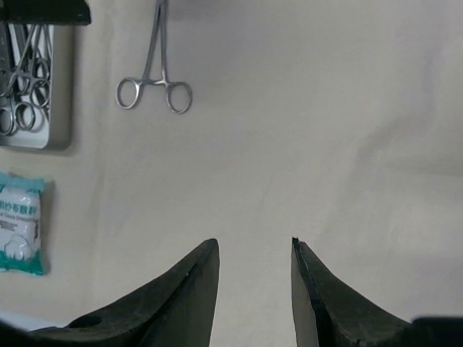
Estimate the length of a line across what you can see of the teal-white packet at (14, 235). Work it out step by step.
Real span ≈ 9.2 cm
Endpoints: (14, 269), (15, 177)
Apparent span = √((15 - 14)² + (269 - 177)²) = 92 px
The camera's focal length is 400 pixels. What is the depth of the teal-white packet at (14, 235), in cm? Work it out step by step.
Depth = focal length × real span / apparent span = 400 × 9.2 / 92 = 40.0 cm
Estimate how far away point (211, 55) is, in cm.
35.8
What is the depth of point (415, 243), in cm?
34.2
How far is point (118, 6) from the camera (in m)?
0.368
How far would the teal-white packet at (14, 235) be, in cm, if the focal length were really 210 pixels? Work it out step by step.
Depth = focal length × real span / apparent span = 210 × 9.2 / 92 = 21.0 cm
